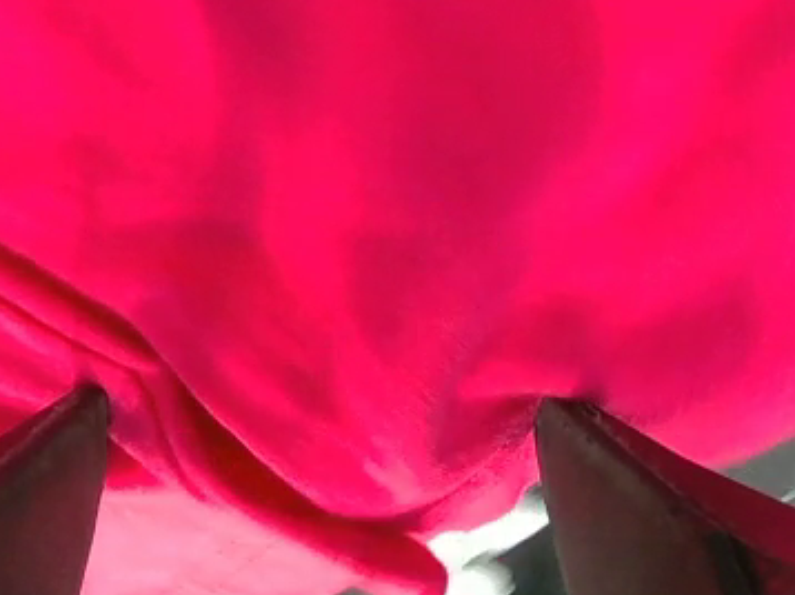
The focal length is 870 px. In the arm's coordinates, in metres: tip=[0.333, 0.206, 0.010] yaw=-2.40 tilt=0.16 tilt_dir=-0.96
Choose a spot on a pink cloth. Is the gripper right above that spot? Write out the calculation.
Pink cloth: at (343, 107)
Where the gripper would land: (318, 413)
Offset right in the picture: about 0.004 m
Offset up in the picture: about 0.059 m
Picture right, in the arm's axes = (cos(yaw), sin(yaw)) = (cos(-2.40), sin(-2.40)) = (-0.737, -0.675)
Picture up, in the arm's axes = (-sin(yaw), cos(yaw)) = (0.675, -0.737)
Move = offset right * picture right + offset up * picture up = 0.004 * (-0.737, -0.675) + 0.059 * (0.675, -0.737) = (0.037, -0.046) m
Target = tip + move = (0.333, 0.206) + (0.037, -0.046) = (0.370, 0.160) m
Length of the move = sqrt(0.037^2 + (-0.046)^2) = 0.059 m
Lined up (within 0.02 m)? 0.059 >= 0.02, so no
